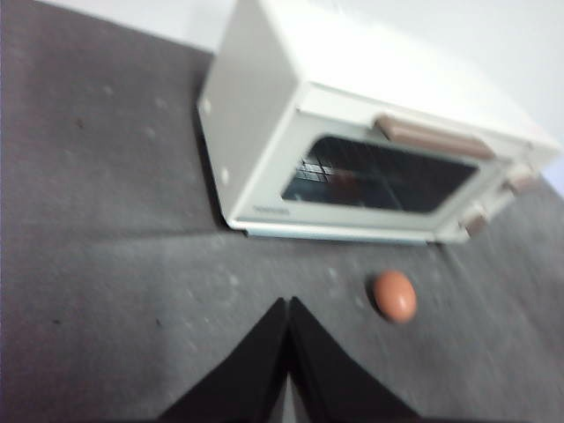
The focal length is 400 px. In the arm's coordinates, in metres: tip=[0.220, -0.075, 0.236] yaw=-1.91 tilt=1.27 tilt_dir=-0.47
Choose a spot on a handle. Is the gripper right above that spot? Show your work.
Handle: at (398, 131)
Going straight down, the gripper lands: below the image
Offset right in the image ≈ 0.106 m
Offset up in the image ≈ 0.221 m
Image right, in the arm's axes = (cos(yaw), sin(yaw)) = (cos(-1.91), sin(-1.91)) = (-0.333, -0.943)
Image up, in the arm's axes = (-sin(yaw), cos(yaw)) = (0.943, -0.333)
Move = offset right * image right + offset up * image up = 0.106 * (-0.333, -0.943) + 0.221 * (0.943, -0.333) = (0.173, -0.174) m
New position = tip + move = (0.220, -0.075) + (0.173, -0.174) = (0.393, -0.249) m
Length of the move = sqrt(0.173^2 + (-0.174)^2) = 0.245 m
Lined up (within 0.02 m)? 0.245 >= 0.02, so no
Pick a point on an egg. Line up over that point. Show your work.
Egg: at (394, 293)
Going straight down, the gripper lands: below the image
Offset right in the image ≈ 0.205 m
Offset up in the image ≈ 0.212 m
Image right, in the arm's axes = (cos(yaw), sin(yaw)) = (cos(-1.91), sin(-1.91)) = (-0.333, -0.943)
Image up, in the arm's axes = (-sin(yaw), cos(yaw)) = (0.943, -0.333)
Move = offset right * image right + offset up * image up = 0.205 * (-0.333, -0.943) + 0.212 * (0.943, -0.333) = (0.132, -0.264) m
New position = tip + move = (0.220, -0.075) + (0.132, -0.264) = (0.352, -0.339) m
Length of the move = sqrt(0.132^2 + (-0.264)^2) = 0.295 m
Lined up already (within 0.02 m)? 0.295 >= 0.02, so no
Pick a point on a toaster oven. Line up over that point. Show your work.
Toaster oven: at (349, 131)
Going straight down, the gripper lands: below the image
Offset right in the image ≈ 0.075 m
Offset up in the image ≈ 0.241 m
Image right, in the arm's axes = (cos(yaw), sin(yaw)) = (cos(-1.91), sin(-1.91)) = (-0.333, -0.943)
Image up, in the arm's axes = (-sin(yaw), cos(yaw)) = (0.943, -0.333)
Move = offset right * image right + offset up * image up = 0.075 * (-0.333, -0.943) + 0.241 * (0.943, -0.333) = (0.202, -0.151) m
New position = tip + move = (0.220, -0.075) + (0.202, -0.151) = (0.422, -0.226) m
Length of the move = sqrt(0.202^2 + (-0.151)^2) = 0.252 m
Lined up already (within 0.02 m)? 0.252 >= 0.02, so no
